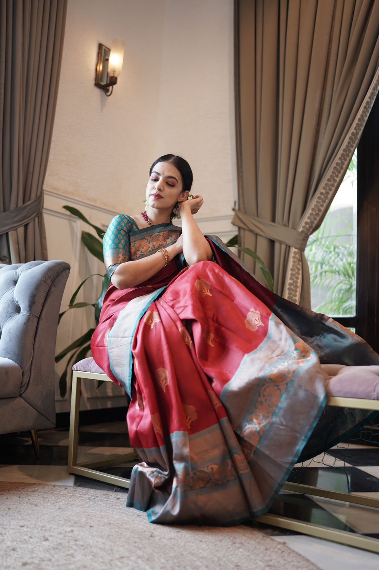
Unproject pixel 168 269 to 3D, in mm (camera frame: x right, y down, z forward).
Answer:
(-84, -64, 1938)

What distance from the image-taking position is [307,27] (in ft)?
10.2

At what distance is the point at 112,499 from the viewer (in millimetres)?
1530

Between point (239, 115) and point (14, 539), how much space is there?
2959mm

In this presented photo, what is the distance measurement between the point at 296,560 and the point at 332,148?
2488 millimetres

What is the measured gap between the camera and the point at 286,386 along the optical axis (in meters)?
1.28

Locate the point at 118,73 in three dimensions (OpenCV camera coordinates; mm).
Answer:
(-474, -1418, 3223)

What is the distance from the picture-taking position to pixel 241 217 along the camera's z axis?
326 centimetres

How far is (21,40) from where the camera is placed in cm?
261

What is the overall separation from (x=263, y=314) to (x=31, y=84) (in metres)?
2.05

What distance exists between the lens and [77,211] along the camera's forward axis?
296 cm

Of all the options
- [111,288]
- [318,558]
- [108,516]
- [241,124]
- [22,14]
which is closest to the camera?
[318,558]

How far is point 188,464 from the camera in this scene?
1.30m

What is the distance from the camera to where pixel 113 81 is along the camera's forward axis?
10.6ft

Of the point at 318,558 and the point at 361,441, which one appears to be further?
the point at 361,441

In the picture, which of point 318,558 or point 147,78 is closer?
point 318,558

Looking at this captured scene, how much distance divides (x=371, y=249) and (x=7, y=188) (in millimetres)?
2198

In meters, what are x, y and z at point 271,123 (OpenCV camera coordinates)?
(0.56, -1.09, 3.25)

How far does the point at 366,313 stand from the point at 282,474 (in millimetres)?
1979

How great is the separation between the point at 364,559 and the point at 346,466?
113cm

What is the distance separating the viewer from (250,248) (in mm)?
3199

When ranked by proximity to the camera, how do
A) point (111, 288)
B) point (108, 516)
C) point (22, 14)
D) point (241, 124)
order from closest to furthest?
point (108, 516) < point (111, 288) < point (22, 14) < point (241, 124)

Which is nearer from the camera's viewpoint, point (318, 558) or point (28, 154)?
point (318, 558)
